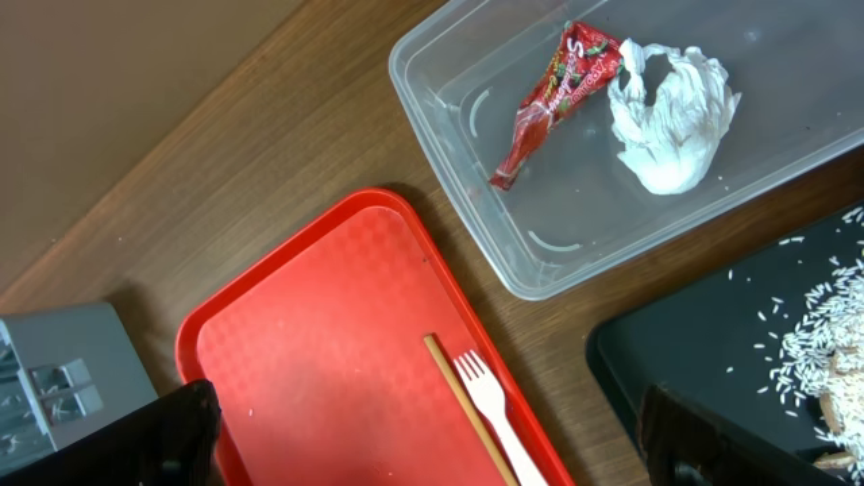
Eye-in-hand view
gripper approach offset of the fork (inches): 7.8
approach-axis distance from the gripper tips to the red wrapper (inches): 10.9
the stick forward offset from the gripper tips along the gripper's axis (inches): 9.0
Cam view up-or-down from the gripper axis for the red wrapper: up
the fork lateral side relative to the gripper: right
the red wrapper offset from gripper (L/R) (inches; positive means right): 4.5
